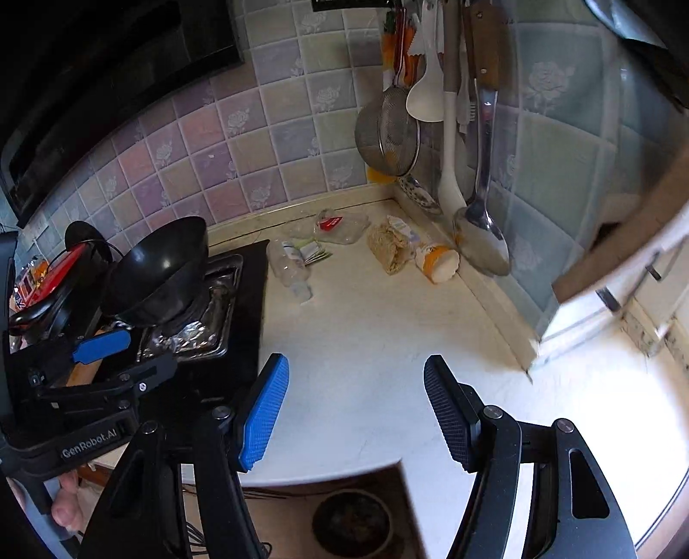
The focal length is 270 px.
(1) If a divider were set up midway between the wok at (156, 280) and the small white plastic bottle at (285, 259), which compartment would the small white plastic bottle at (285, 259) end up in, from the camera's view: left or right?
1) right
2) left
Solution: 1
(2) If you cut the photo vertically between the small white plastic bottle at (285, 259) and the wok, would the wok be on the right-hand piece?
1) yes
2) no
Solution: 2
